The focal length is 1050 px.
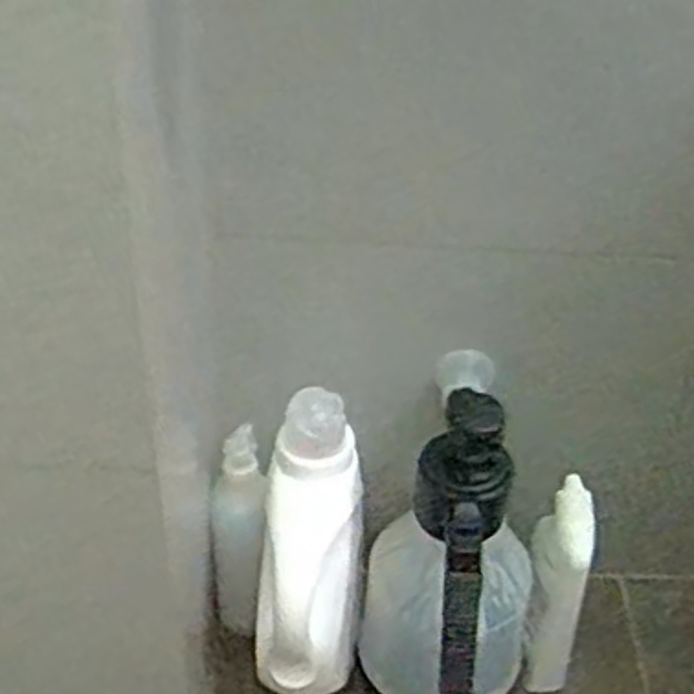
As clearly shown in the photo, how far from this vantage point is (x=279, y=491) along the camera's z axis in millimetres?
815

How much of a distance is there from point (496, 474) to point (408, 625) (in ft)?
0.542

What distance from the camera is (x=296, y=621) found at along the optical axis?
2.696 ft

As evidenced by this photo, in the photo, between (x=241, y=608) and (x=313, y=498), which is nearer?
(x=313, y=498)

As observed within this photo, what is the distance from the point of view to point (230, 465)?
0.884 meters

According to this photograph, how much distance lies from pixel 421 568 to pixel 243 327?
0.257m

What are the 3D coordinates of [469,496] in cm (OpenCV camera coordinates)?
(8.6, 10.6, 73.5)

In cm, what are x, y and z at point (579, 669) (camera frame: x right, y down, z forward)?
(21.3, 29.7, 94.4)

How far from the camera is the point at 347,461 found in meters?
0.816

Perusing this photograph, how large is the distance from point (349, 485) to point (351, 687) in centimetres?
20.3

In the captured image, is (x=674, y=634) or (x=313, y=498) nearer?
(x=313, y=498)

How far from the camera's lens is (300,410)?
2.615ft

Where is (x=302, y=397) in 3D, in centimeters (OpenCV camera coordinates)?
(-3.4, 3.8, 79.5)

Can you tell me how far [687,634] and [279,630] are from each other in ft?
1.344

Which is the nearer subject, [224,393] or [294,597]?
[294,597]

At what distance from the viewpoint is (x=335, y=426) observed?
80.4 centimetres

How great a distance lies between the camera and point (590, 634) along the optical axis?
96.6 cm

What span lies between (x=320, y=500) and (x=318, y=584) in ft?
0.229

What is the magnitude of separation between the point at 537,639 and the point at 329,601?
19.4cm

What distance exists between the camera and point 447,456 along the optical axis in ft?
2.443

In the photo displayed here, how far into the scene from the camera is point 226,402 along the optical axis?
2.991ft
